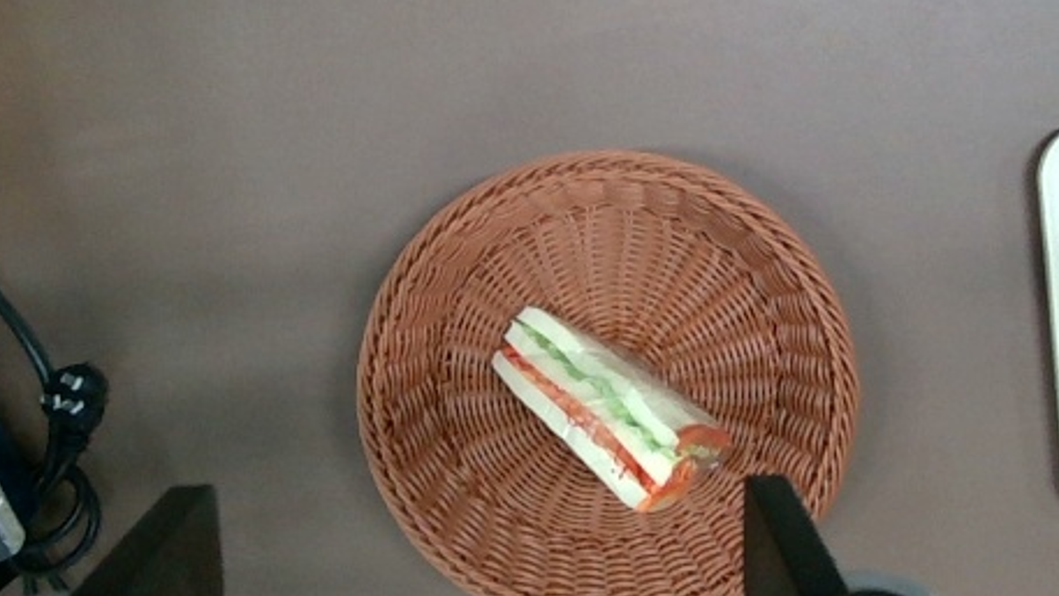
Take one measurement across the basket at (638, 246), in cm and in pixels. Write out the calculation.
True size ≈ 29.0 cm
Edge pixels: (428, 559), (777, 219)
Apparent size = √((777 - 428)² + (559 - 219)²) = 487 px
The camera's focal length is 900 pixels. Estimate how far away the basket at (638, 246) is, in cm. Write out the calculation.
Distance = focal length · true size / apparent size = 900 · 29.0 / 487 = 53.6 cm
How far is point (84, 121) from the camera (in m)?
0.560
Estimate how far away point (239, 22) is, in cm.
55.3
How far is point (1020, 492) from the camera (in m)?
0.592
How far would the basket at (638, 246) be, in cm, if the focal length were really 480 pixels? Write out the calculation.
Distance = focal length · true size / apparent size = 480 · 29.0 / 487 = 28.6 cm
